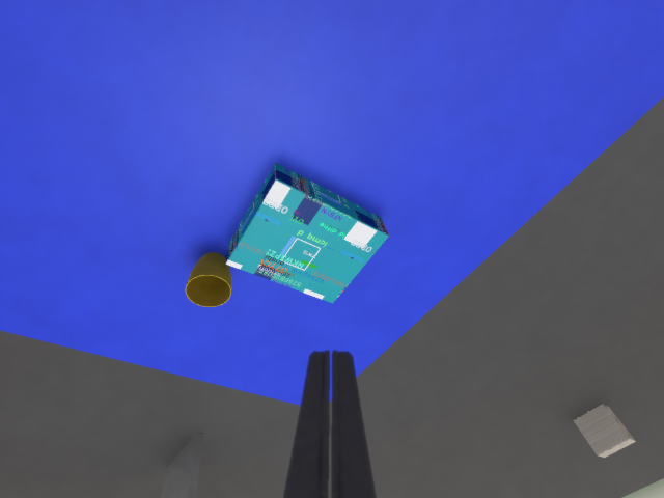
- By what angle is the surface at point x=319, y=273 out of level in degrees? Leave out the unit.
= 0
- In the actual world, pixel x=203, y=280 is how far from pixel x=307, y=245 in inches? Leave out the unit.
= 5.6
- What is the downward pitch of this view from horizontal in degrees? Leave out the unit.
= 52
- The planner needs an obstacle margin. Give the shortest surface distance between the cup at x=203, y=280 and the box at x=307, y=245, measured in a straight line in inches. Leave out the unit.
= 0.4
